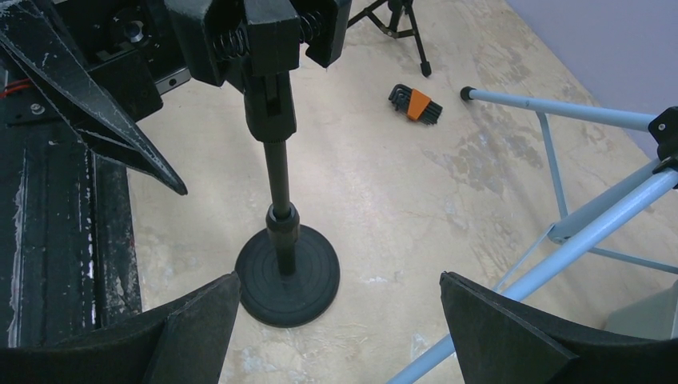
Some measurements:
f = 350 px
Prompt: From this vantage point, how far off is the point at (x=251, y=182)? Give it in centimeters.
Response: 41.9 centimeters

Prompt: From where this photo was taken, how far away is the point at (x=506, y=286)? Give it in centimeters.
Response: 39.2 centimeters

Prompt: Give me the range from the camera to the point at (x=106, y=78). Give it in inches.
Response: 8.6 inches

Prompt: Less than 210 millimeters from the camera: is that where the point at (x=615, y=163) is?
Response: no

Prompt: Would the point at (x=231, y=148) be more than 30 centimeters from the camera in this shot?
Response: yes

